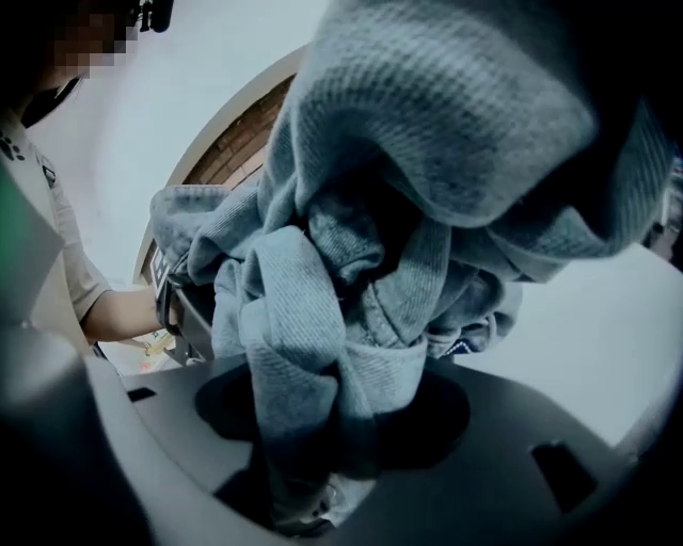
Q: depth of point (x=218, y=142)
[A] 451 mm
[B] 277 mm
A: A
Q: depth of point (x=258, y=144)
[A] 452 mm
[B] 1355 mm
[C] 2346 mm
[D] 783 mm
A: A
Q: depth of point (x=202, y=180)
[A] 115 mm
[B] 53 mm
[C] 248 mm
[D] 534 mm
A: D
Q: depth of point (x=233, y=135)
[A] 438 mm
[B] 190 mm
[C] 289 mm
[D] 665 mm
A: A
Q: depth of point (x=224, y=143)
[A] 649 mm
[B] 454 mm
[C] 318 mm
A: B
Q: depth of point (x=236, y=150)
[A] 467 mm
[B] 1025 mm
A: A
